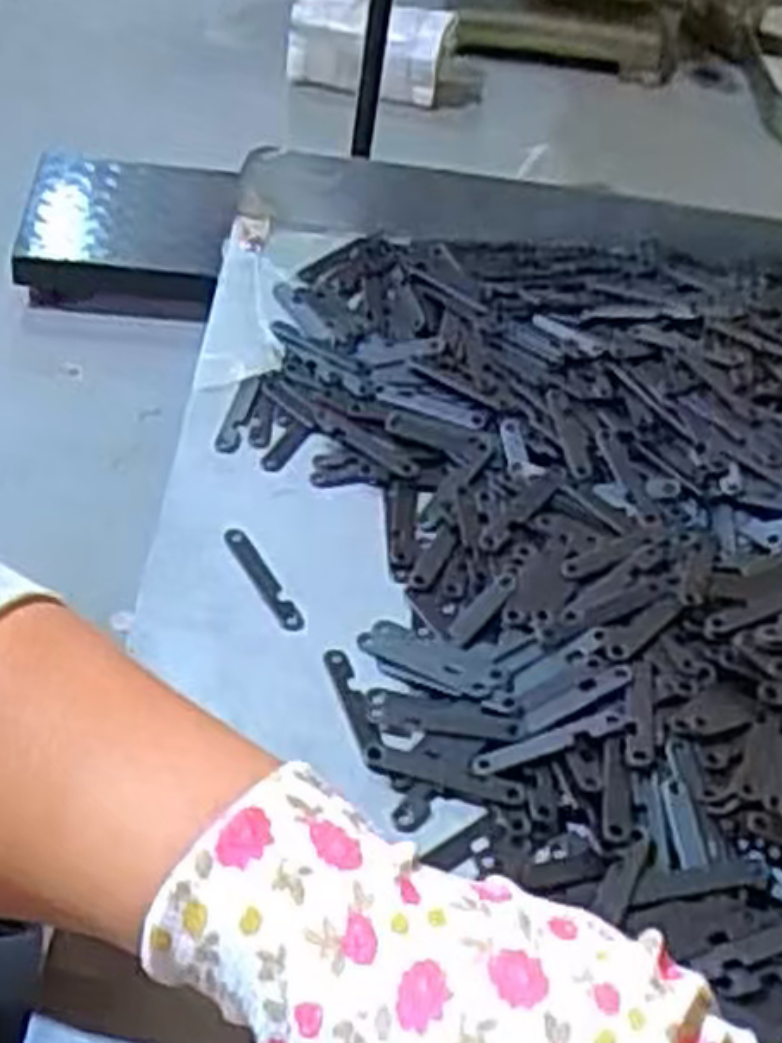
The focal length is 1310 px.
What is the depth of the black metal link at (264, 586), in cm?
47.9
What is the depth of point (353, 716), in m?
0.439
